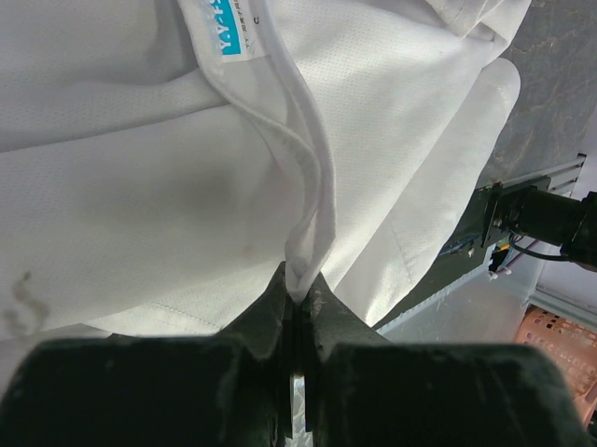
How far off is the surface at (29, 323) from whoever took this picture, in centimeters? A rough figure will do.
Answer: It's roughly 13 cm from the lens.
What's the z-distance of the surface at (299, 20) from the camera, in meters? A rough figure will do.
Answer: The surface at (299, 20) sits about 0.14 m away.
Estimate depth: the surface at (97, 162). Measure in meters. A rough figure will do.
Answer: Estimated at 0.12 m.
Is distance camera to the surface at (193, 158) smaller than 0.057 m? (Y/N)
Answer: N
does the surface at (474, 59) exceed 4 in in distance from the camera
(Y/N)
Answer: Y
